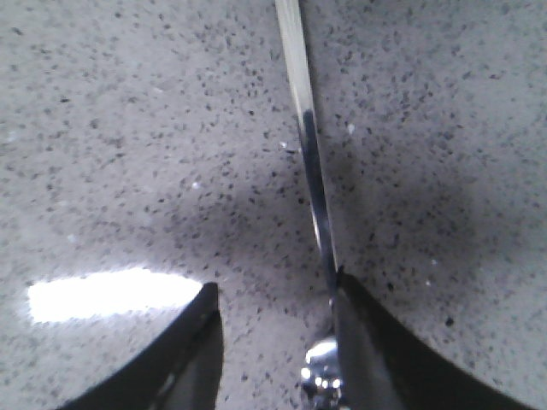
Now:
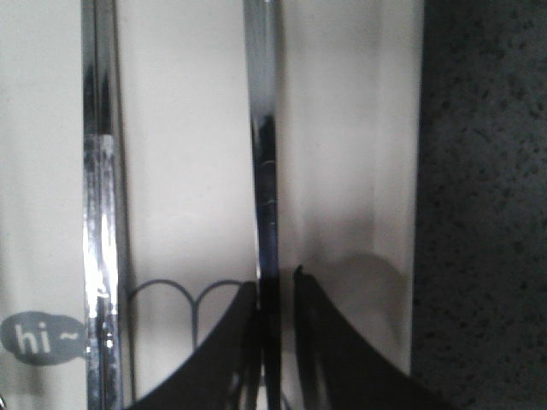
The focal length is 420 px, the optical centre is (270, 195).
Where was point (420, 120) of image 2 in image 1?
out of view
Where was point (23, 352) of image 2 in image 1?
out of view
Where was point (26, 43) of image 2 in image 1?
out of view
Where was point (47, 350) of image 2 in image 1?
out of view
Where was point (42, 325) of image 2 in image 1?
out of view
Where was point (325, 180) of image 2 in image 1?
out of view
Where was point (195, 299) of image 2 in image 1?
out of view
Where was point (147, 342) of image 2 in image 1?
out of view
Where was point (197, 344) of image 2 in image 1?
on the gripper
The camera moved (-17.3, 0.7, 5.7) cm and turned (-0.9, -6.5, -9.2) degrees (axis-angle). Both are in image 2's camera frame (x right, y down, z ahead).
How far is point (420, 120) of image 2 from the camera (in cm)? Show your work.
Same point in image 1: out of view, so can't triangulate
Estimated depth ≈ 12.0 cm
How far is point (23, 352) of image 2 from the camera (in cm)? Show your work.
Same point in image 1: out of view, so can't triangulate
Estimated depth ≈ 14.0 cm
